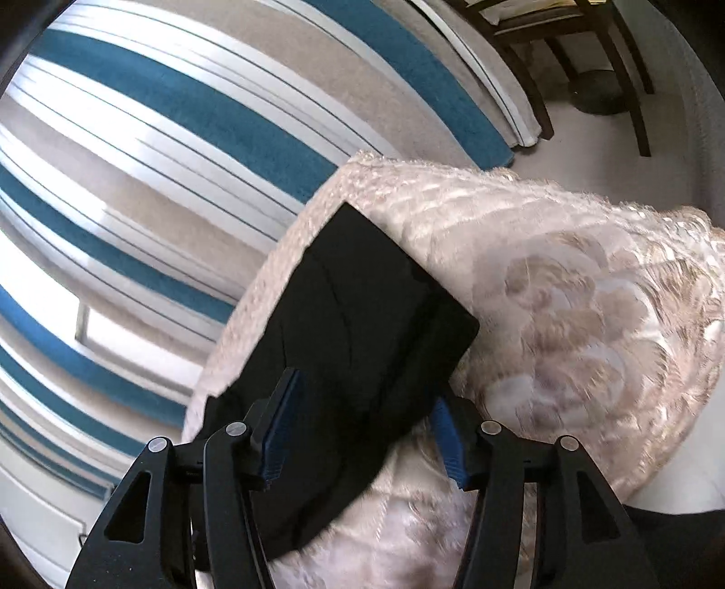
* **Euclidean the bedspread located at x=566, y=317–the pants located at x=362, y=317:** 93 mm
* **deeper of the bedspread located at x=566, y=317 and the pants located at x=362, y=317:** the pants
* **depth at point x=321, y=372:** 147 mm
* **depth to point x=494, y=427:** 73 mm
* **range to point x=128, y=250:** 467 mm
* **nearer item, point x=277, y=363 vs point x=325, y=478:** point x=325, y=478
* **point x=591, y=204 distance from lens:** 97 mm
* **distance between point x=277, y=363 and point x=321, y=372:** 66 mm
